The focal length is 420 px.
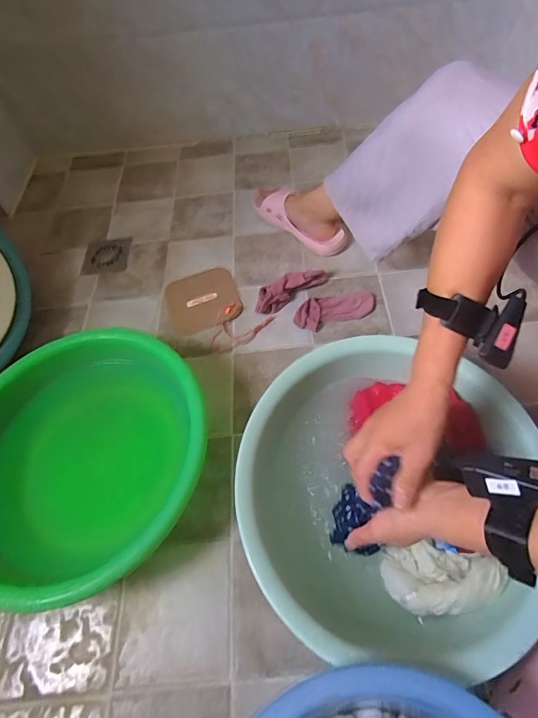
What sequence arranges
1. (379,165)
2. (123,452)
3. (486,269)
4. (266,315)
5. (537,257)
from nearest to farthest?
(486,269), (537,257), (379,165), (123,452), (266,315)

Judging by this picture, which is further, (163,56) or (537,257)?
(163,56)

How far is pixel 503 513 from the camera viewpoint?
1.223 feet

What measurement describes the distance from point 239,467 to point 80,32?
3.229 feet

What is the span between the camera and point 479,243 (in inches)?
14.46

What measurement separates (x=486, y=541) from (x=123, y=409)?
0.56 meters

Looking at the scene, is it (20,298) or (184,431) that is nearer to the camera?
(184,431)

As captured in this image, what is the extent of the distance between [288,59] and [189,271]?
0.55 meters

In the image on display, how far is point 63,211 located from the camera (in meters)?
1.01

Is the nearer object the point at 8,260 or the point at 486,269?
the point at 486,269

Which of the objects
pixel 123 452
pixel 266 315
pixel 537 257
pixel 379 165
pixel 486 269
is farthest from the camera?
pixel 266 315

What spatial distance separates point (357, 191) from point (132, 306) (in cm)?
50.3

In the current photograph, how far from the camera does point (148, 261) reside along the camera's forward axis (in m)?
0.93

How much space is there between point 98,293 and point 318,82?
0.71 metres

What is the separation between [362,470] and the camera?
0.45m

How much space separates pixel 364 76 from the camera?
90.3 centimetres

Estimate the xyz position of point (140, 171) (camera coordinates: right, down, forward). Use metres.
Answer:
(-0.338, -0.501, 1.064)

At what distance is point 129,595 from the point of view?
65.3 cm

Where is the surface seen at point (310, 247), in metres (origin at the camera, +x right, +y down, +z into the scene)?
(0.091, -0.247, 0.876)

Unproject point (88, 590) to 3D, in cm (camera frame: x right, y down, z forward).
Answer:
(-20.5, 25.7, 54.9)

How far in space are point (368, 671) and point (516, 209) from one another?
451 millimetres

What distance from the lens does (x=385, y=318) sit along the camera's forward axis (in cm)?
79.0

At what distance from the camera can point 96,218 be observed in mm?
1020
